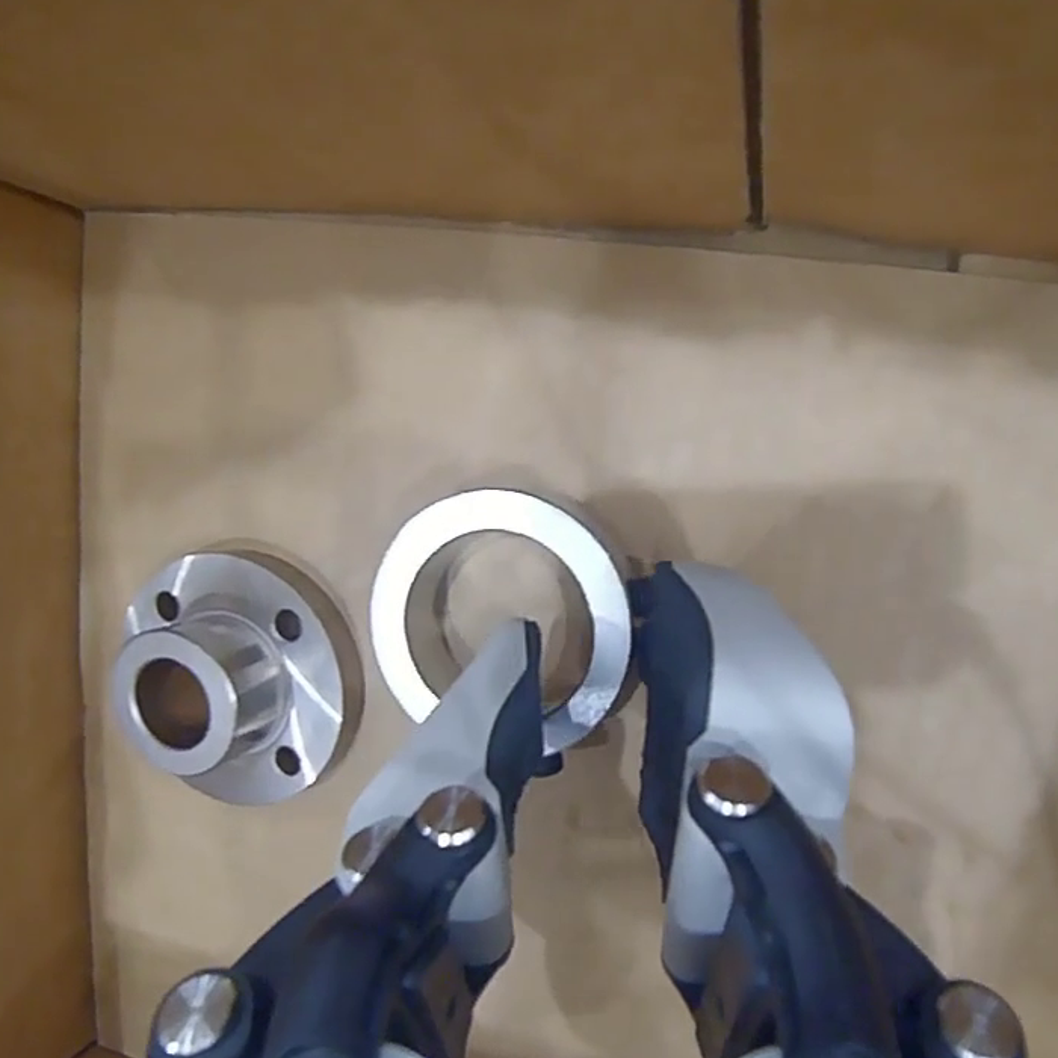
(1) Which one is closer up, the flanged hub or the cardboard box?
Solution: the cardboard box
(2) how wide would u say the flanged hub is
Solution: Close to 0.056 metres.
(3) Can you measure the flanged hub located at (239, 668) to the cardboard box located at (1025, 541)?
Solution: Best guess: 0.145 metres.
